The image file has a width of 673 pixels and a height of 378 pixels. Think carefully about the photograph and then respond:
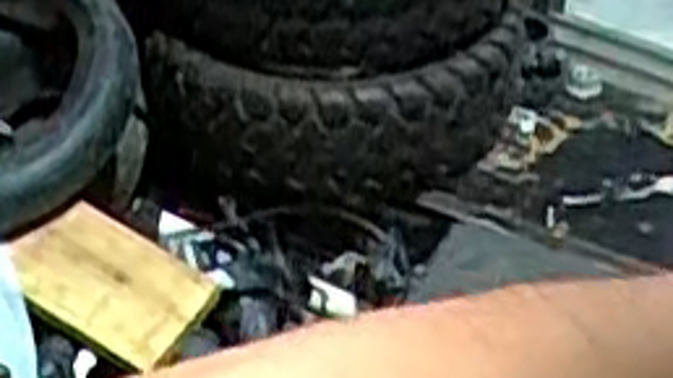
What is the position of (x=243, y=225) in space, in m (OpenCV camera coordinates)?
(-0.064, 0.025, 1.043)

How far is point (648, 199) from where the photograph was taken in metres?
1.04

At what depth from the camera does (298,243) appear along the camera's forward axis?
1048 mm

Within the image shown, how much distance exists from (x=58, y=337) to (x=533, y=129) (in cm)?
40.7

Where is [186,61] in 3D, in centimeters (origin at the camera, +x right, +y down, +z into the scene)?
(-9.9, -8.4, 99.9)

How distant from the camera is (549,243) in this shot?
1013 millimetres

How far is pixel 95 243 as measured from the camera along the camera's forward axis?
2.876 feet

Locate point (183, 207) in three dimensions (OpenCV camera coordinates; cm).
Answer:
(-10.7, 1.3, 105.7)

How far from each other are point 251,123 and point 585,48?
0.32 metres

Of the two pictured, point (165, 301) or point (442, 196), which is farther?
point (442, 196)

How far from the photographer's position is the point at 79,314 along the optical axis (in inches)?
33.81

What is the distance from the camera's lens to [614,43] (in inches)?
47.50

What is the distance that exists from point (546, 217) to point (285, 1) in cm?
23.1

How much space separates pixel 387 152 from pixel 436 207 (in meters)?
0.06

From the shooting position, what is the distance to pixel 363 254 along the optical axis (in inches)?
40.65

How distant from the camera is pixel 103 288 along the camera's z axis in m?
0.86

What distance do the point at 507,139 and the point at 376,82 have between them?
15.3 centimetres

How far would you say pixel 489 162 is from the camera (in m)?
1.07

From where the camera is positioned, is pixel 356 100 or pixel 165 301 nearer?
pixel 165 301

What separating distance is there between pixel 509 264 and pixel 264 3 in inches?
9.36

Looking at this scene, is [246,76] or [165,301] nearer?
[165,301]
